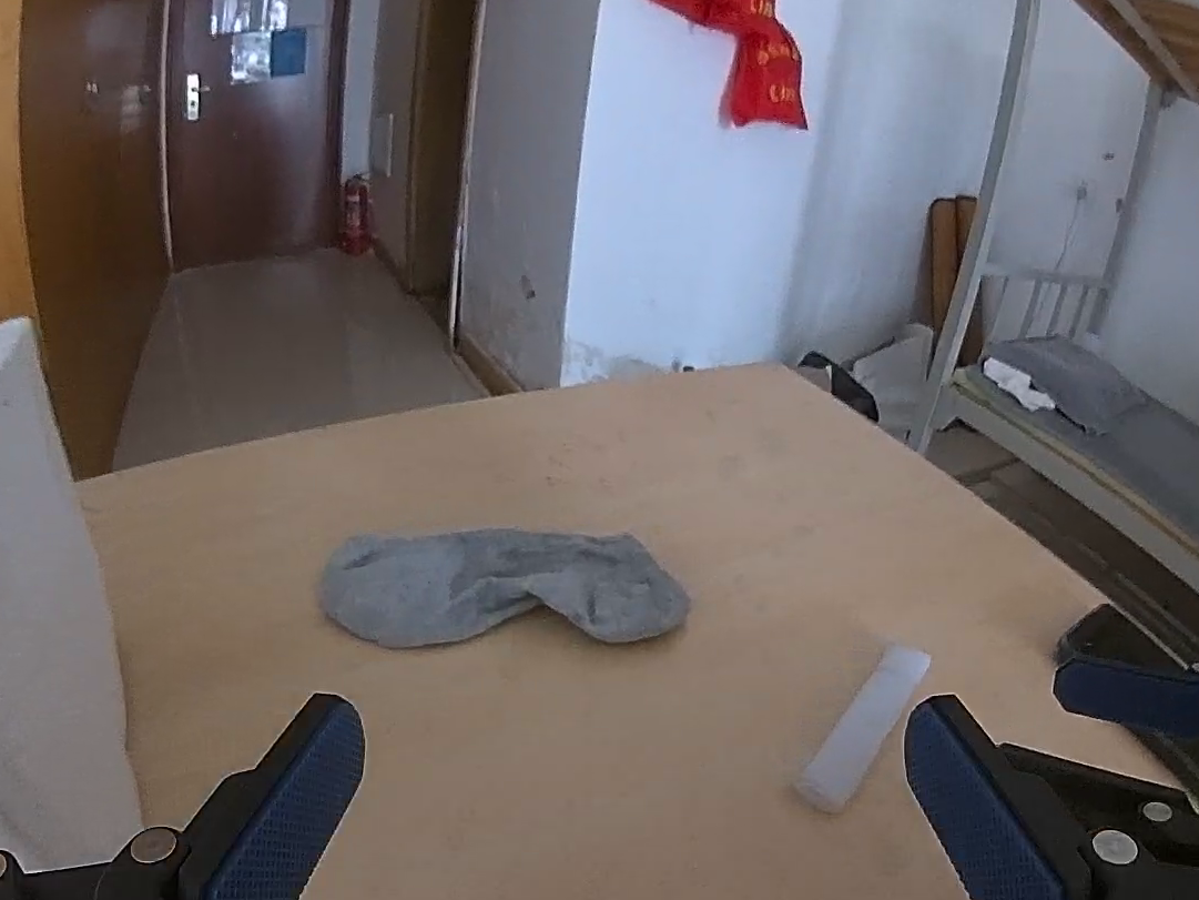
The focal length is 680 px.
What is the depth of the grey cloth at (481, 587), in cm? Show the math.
Actual span ≈ 17.1 cm
Edges: (319, 592), (677, 583)
Span in the image = √((677 - 319)² + (592 - 583)²) = 358 px
Distance from the camera = focal length · actual span / span in the image = 680 · 17.1 / 358 = 32.5 cm
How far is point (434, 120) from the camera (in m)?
2.352
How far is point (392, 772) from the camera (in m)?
0.231
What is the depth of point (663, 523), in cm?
38.8
